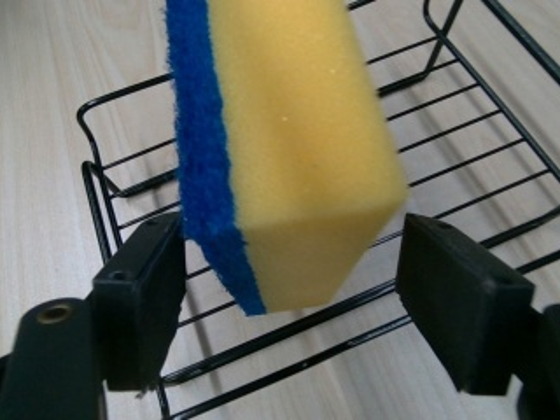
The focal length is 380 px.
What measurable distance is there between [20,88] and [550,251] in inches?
13.43

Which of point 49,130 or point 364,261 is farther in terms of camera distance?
point 49,130

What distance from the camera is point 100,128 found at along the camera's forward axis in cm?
23.9

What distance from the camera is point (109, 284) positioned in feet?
0.217

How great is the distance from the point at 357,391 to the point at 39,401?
157 millimetres

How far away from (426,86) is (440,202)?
0.076 meters

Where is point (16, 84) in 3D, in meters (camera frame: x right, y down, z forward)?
(-0.188, -0.090, 0.258)

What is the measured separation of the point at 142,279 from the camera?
0.225 feet

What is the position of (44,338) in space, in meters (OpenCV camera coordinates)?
(-0.038, 0.021, 0.058)

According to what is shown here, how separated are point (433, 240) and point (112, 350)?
0.235 ft

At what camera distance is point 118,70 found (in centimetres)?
25.7

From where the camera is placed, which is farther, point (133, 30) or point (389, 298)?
point (133, 30)

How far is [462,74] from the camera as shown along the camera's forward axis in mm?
239

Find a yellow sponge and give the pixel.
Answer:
[296, 158]

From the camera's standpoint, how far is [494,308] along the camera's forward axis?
72 millimetres

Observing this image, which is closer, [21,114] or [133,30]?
[21,114]

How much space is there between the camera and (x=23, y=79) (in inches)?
10.22

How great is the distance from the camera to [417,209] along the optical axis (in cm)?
20.8
